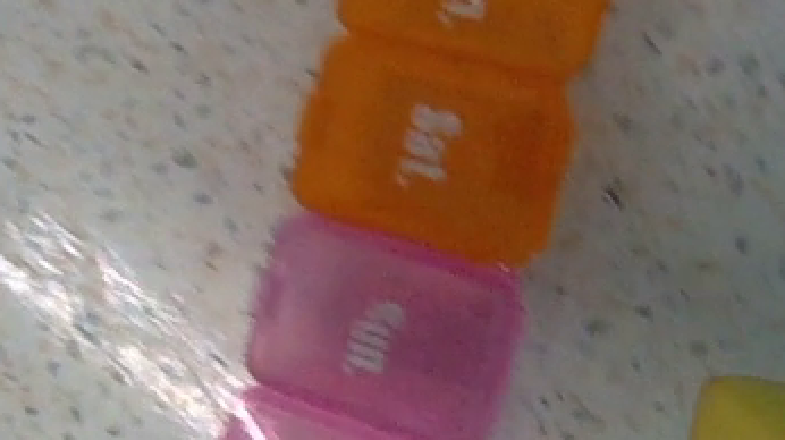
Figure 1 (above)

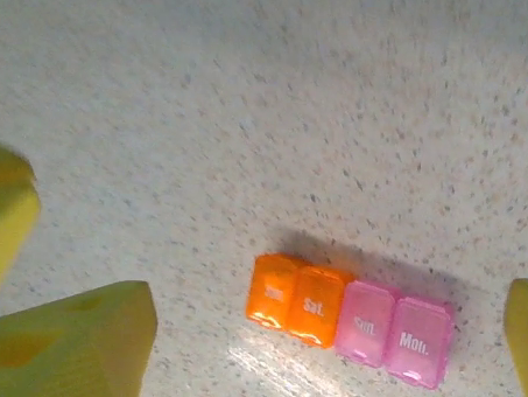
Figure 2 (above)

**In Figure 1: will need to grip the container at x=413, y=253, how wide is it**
About 2.9 centimeters.

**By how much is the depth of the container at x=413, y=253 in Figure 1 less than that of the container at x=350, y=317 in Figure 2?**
10.7 centimeters.

